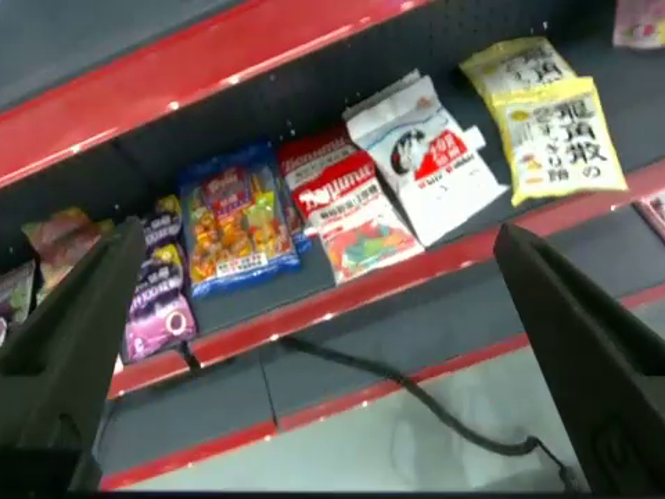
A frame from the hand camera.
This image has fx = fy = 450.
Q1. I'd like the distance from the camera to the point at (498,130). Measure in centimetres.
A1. Approximately 70.2cm

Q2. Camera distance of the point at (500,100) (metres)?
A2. Approximately 0.714m

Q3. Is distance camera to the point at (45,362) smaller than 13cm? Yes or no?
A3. Yes

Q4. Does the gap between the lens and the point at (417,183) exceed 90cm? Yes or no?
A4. No

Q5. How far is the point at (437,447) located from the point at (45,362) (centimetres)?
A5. Approximately 101.9cm

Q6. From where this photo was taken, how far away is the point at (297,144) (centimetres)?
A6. Approximately 77.0cm

